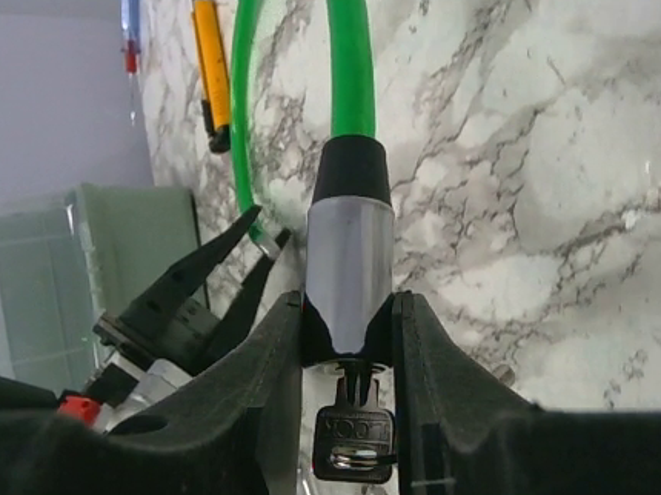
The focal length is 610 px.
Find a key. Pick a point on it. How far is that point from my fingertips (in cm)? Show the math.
Where the fingertips would meet: pixel (360, 306), depth ≈ 14.9 cm
Key: pixel (354, 429), depth ≈ 12.8 cm
Forward = object depth - fingertip depth = 12.8 - 14.9 = -2.1 cm
Right of the fingertips ≈ -0.1 cm
Down from the fingertips ≈ 2.4 cm
Straight-line distance = sqrt(forward^2 + right^2 + down^2) = sqrt((-2.1)^2 + (-0.1)^2 + 2.4^2) = 3.2 cm
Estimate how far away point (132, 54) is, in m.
0.777
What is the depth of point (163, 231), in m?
0.619
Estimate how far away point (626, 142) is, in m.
0.187
